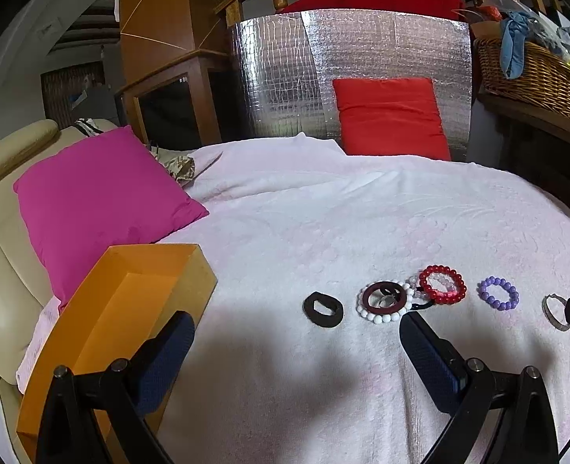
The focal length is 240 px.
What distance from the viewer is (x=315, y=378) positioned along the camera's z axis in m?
0.188

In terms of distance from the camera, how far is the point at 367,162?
60.1 centimetres

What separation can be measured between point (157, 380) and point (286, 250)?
293mm

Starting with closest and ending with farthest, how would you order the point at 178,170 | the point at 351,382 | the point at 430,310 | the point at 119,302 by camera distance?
the point at 351,382
the point at 430,310
the point at 119,302
the point at 178,170

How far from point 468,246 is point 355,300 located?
0.666 feet

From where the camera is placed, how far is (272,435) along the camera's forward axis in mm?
147

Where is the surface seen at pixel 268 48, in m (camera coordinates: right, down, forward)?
(-0.076, -0.763, 0.796)

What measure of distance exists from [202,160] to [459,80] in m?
1.038

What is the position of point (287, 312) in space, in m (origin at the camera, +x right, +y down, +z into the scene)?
(0.002, 0.089, 0.258)

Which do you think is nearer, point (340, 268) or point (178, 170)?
point (340, 268)

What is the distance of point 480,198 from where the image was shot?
1.287ft

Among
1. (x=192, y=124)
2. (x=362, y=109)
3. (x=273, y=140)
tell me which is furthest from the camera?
(x=192, y=124)

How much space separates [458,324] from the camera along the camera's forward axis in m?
0.194

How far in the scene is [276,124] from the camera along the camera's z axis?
39.39 inches

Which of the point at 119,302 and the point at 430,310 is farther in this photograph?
the point at 119,302

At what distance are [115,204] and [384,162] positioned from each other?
0.647 m

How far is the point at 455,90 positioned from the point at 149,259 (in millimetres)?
1170

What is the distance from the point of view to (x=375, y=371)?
181 mm

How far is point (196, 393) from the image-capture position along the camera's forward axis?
7.29 inches

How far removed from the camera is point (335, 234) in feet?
1.197

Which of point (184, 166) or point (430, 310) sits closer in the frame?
point (430, 310)

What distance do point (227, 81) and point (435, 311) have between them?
3.510 ft

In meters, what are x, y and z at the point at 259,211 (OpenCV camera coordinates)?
(-0.052, -0.040, 0.480)
